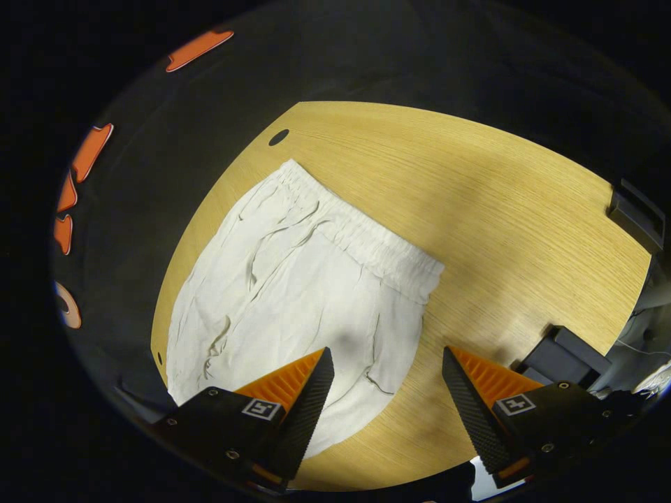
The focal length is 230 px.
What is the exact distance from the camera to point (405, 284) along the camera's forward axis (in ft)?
0.549

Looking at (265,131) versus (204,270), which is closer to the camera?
(204,270)

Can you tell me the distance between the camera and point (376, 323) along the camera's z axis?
167 millimetres

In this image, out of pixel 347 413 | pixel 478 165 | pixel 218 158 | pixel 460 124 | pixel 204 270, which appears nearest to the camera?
pixel 347 413

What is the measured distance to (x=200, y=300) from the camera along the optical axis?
0.312m

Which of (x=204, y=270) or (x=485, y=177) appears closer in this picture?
(x=485, y=177)

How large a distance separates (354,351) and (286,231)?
6.47 inches

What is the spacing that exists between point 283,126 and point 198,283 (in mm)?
411

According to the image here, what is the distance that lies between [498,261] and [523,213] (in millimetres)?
57

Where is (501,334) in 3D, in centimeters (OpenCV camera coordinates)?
(11.8, 7.0, 12.0)

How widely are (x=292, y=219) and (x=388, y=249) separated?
12.6 cm

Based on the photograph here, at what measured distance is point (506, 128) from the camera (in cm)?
49.7

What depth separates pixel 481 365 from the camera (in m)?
0.091

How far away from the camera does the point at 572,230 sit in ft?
0.352

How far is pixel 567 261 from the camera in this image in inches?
4.14

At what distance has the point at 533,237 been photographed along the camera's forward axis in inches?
5.03

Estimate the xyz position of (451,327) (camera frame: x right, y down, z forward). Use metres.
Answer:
(0.084, 0.066, 0.141)

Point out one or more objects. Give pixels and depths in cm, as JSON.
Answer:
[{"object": "elastic waistband", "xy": [365, 241], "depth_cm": 20.0}, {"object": "table", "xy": [505, 209], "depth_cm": 14.8}, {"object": "trousers", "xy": [296, 279], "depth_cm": 22.2}]
